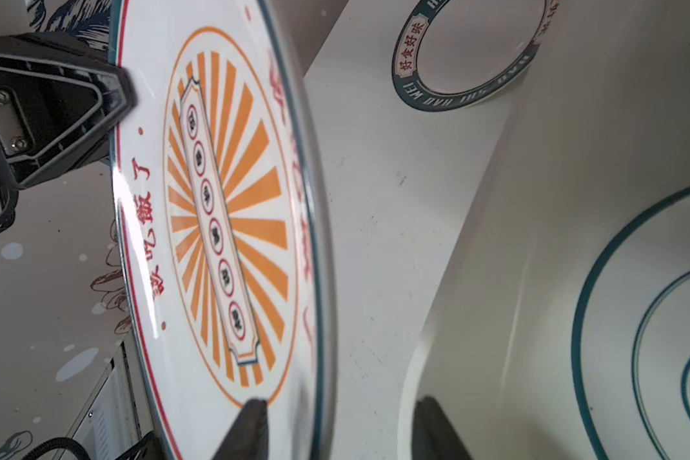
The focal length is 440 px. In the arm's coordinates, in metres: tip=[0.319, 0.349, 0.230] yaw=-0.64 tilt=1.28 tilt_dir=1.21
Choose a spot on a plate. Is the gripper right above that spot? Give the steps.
Plate: pixel (227, 260)
Going straight down, the gripper lands at: (334, 417)
Gap right in the image ≈ -0.036 m
Gap up in the image ≈ 0.045 m
Image right, in the arm's axes = (cos(yaw), sin(yaw)) = (cos(-0.64), sin(-0.64)) = (0.802, -0.597)
Image up, in the arm's axes = (-sin(yaw), cos(yaw)) = (0.597, 0.802)
Move = gap right × image right + gap up × image up = -0.036 × (0.802, -0.597) + 0.045 × (0.597, 0.802) = (-0.002, 0.058) m
New position = tip + move = (0.319, 0.349) + (-0.002, 0.058) = (0.317, 0.407) m
Length of the move = √((-0.002)² + 0.058²) = 0.058 m
Lined up (within 0.02 m)? 0.058 ≥ 0.02, so no
